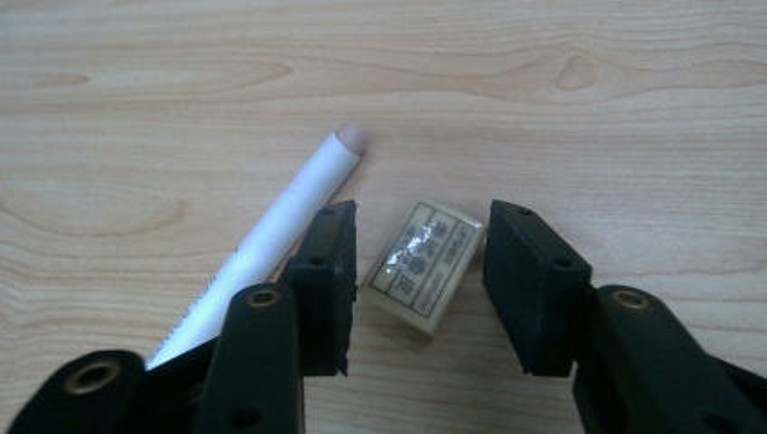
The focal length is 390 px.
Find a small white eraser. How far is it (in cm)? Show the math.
Position in the image: (422, 268)
Opposite edges: (396, 313), (452, 210)
Apparent size = sqrt((452 - 396)^2 + (313 - 210)^2) = 117 px
Real size: about 3.1 cm
Depth = focal length * real size / apparent size = 390 * 3.1 / 117 = 10.3 cm
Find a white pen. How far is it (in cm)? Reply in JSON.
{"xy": [272, 237], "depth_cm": 11.7}
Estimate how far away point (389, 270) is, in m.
0.103
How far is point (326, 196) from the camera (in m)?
0.124
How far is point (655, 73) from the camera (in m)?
0.126
